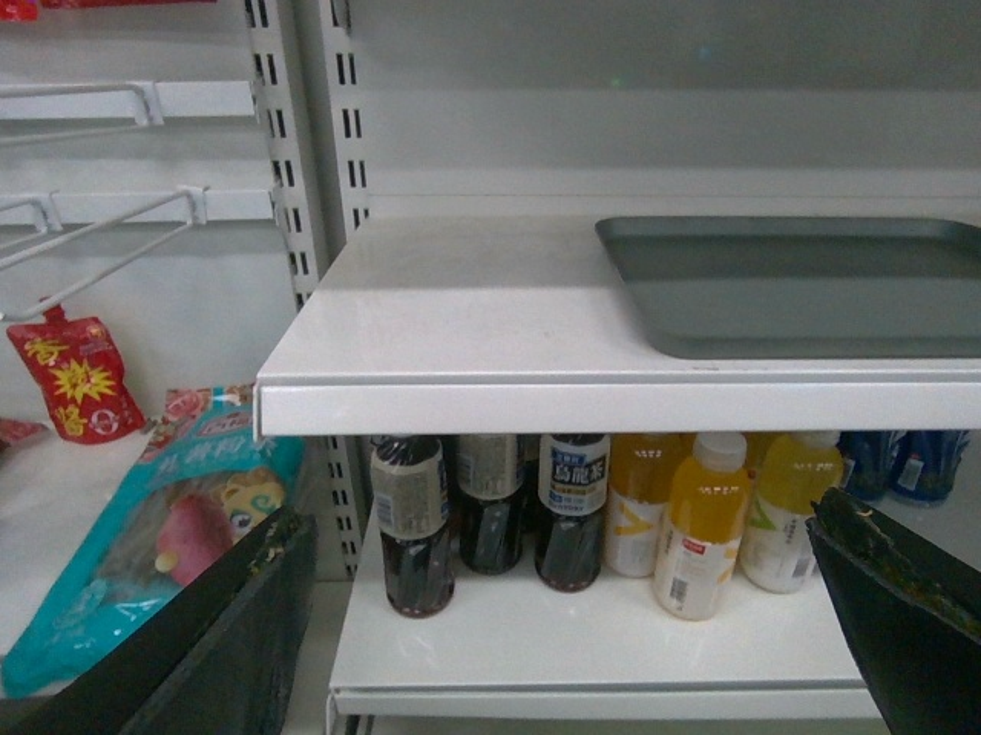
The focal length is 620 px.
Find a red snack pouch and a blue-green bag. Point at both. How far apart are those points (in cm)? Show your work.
Red snack pouch: at (69, 375), depth ≈ 67.8 cm
Blue-green bag: at (170, 522), depth ≈ 53.7 cm
Gap across the image ≈ 22.9 cm
Depth gap = 67.8 - 53.7 = 14.1 cm
Total distance = √(gap across the image² + depth gap²) = √(22.9² + 14.1²) = 26.9 cm
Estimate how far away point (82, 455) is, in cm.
70.1
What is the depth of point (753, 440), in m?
0.557
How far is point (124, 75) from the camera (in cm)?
58.4
